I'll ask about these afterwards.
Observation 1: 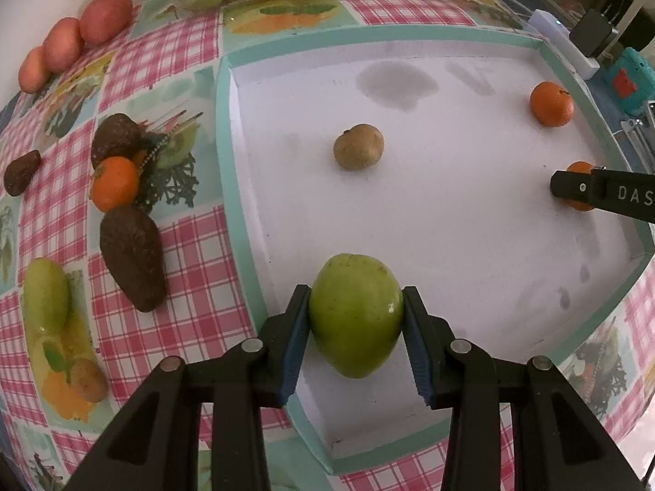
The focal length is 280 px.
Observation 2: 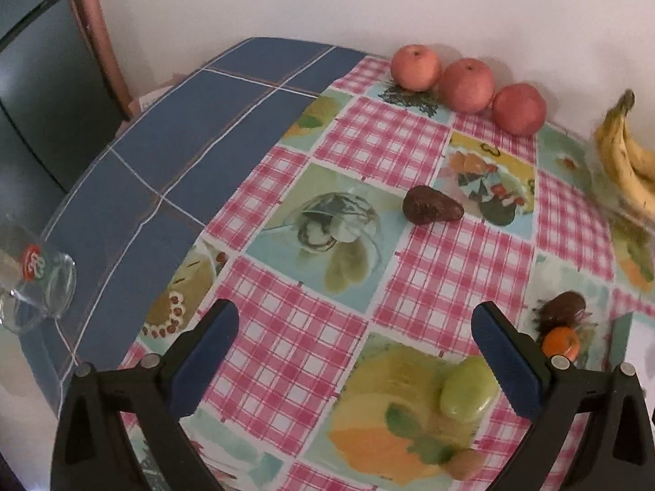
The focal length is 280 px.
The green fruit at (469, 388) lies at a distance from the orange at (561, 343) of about 9.3 cm.
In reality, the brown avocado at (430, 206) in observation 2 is 3.0 cm wide.
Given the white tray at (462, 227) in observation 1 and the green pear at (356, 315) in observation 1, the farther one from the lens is the white tray.
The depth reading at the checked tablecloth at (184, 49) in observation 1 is 17.7 cm.
